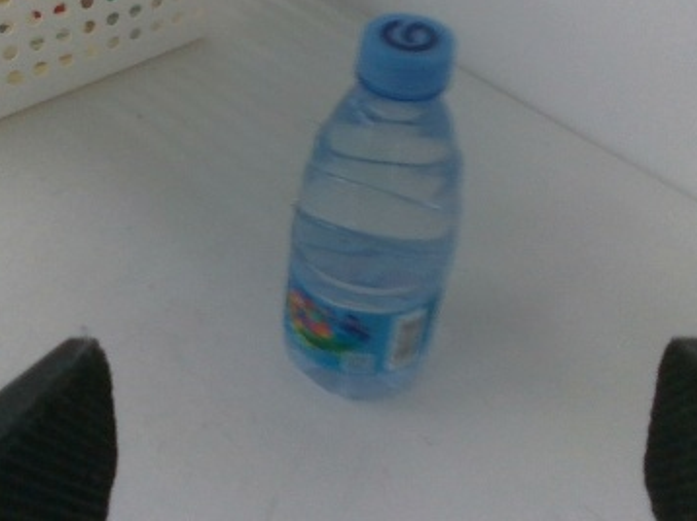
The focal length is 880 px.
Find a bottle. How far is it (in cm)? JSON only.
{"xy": [372, 238], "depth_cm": 30.8}
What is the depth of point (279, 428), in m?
0.38
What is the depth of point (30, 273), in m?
0.42
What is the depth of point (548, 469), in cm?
37.7
